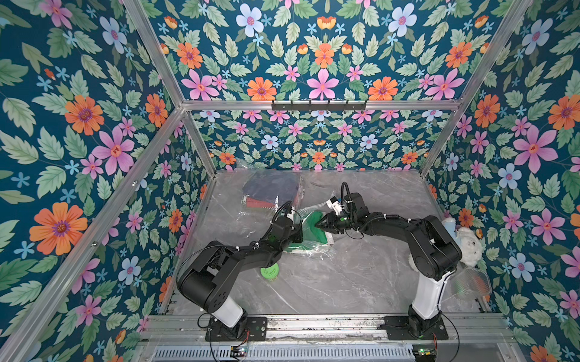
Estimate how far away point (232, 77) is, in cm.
86.7
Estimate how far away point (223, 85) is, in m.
0.896
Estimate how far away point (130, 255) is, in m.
0.712
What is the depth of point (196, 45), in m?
0.782
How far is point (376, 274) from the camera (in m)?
0.876
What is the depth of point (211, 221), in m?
1.035
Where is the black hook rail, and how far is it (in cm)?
(291, 106), 94.0 cm
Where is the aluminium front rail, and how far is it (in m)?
(161, 330), 0.762 m
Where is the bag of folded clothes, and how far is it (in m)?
(262, 188), 1.019 m
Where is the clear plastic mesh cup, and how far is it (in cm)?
(469, 282), 87.5 cm
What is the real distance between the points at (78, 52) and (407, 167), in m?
1.351
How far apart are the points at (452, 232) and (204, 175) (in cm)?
120.9
